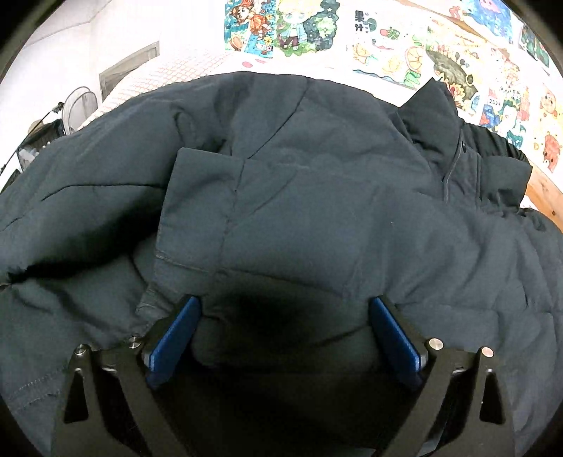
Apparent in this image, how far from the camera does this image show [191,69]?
20.3 cm

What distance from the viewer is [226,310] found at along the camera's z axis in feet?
0.359

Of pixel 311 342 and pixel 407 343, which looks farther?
pixel 311 342

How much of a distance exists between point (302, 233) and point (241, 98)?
13.1cm

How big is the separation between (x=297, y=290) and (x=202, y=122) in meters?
0.130

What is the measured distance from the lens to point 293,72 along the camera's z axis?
2.141ft

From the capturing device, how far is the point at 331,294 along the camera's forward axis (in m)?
0.117

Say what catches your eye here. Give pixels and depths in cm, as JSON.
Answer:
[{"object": "big dark navy padded jacket", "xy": [317, 197], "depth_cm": 12.8}]

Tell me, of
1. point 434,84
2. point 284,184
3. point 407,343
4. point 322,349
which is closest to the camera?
point 407,343

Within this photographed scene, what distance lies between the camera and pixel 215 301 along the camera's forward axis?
0.111m

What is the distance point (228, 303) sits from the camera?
4.37 inches

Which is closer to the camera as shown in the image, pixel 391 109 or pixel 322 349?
pixel 322 349

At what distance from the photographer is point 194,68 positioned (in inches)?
8.06

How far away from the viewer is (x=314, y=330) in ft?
0.353

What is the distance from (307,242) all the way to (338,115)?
0.465 ft

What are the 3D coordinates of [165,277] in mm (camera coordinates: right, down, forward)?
(-68, 23, 112)

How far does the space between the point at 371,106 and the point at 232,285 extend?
21.7cm

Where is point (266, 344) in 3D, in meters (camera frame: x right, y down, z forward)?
(-0.009, 0.055, 0.103)
